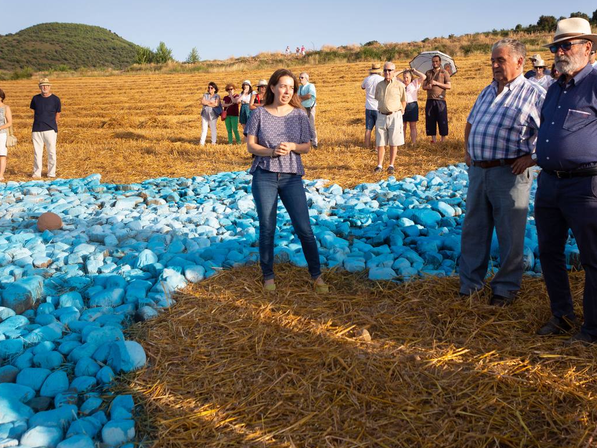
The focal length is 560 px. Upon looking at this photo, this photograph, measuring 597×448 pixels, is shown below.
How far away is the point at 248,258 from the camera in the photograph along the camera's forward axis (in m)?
5.15

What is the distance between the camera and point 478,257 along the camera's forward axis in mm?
4055

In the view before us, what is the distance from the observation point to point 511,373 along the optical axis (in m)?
3.05

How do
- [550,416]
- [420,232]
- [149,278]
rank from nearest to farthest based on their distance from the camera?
1. [550,416]
2. [149,278]
3. [420,232]

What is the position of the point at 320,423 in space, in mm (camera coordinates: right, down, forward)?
(109, 989, 2759)

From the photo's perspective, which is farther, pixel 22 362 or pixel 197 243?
pixel 197 243

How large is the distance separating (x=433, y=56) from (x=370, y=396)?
9.48 meters

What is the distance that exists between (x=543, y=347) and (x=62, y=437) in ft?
8.81

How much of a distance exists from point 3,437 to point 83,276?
2286mm

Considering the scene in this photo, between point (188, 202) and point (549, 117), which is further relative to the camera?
point (188, 202)

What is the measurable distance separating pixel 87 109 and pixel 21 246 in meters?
18.7

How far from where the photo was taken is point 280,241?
18.4 ft

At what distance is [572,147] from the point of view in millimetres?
3102

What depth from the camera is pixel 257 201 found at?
4268mm

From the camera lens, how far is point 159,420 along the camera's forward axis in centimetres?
285

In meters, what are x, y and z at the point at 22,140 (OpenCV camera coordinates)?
(-8.12, -2.47, 16.70)

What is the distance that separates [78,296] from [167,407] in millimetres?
1711

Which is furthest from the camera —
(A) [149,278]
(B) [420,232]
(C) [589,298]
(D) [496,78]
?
(B) [420,232]

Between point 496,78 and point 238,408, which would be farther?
point 496,78

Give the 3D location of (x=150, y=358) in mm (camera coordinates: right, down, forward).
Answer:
(-912, 829, 3484)

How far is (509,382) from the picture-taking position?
296 centimetres

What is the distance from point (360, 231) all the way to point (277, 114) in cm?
207

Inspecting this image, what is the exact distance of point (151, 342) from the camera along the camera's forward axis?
3651mm
